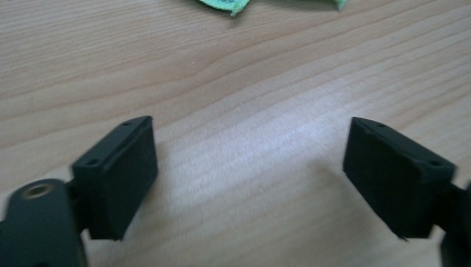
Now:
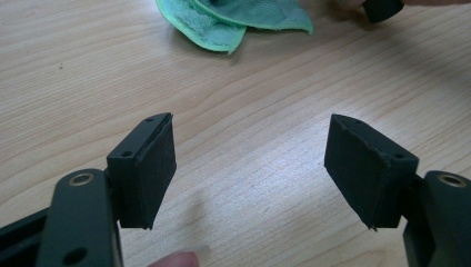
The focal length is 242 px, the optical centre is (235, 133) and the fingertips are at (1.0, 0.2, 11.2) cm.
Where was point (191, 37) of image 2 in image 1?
out of view
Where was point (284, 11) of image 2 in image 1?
out of view
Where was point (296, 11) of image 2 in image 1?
out of view
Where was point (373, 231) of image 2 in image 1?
[403, 241]
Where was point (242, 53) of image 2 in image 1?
[258, 12]
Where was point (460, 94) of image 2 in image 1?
out of view
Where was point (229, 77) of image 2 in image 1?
[240, 40]
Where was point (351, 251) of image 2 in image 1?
out of view
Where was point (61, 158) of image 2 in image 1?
[2, 127]
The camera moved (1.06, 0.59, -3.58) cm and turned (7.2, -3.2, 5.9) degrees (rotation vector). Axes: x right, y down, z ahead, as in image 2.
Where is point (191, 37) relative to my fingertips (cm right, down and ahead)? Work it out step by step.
In image 1: out of view, so can't triangulate
Depth by eye: about 18.9 cm
Right of the camera = (x - centre x) * depth / focal length = (191 - 235) * 18.9 / 242 = -3.4 cm
Down from the camera = (y - centre y) * depth / focal length = (37 - 133) * 18.9 / 242 = -7.5 cm
Offset = (right, down, depth) - fingertips = (-3.4, -7.5, 18.9) - (1.0, 0.2, 11.2) = (-4.4, -7.7, 7.7) cm
Is that point where the fingertips would close? no
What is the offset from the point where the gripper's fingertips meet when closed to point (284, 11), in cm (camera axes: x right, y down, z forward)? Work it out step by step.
In image 1: out of view, so can't triangulate
Depth by eye: about 20.3 cm
Right of the camera = (x - centre x) * depth / focal length = (284 - 235) * 20.3 / 242 = 4.1 cm
Down from the camera = (y - centre y) * depth / focal length = (11 - 133) * 20.3 / 242 = -10.2 cm
Offset = (right, down, depth) - fingertips = (4.1, -10.2, 20.3) - (1.0, 0.2, 11.2) = (3.1, -10.4, 9.1) cm
Is that point where the fingertips would close? no
